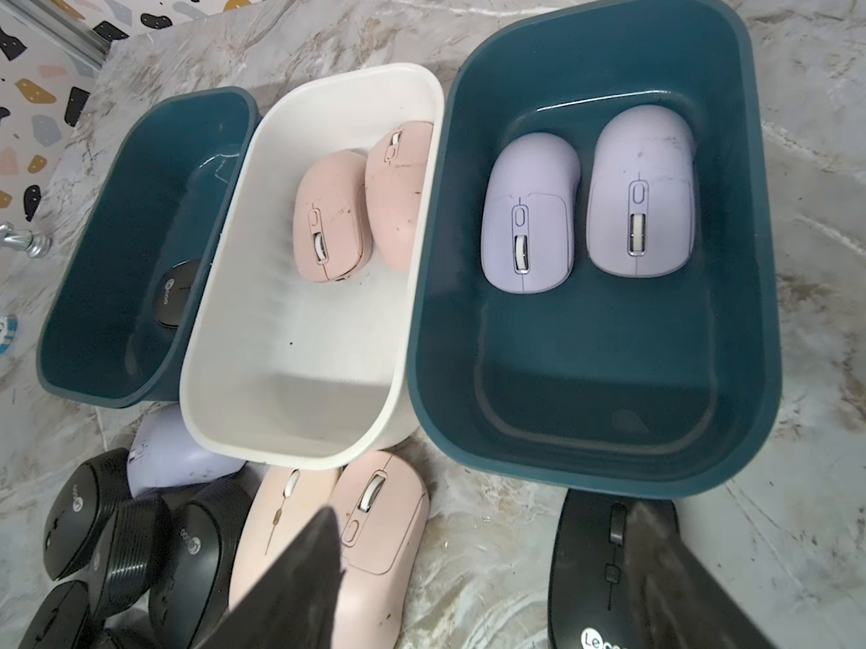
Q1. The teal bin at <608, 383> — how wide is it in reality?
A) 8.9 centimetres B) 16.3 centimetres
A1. B

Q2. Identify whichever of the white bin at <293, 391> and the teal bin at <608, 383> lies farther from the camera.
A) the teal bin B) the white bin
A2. B

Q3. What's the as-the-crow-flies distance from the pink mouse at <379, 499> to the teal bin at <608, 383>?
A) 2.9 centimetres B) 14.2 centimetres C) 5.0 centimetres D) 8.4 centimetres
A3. B

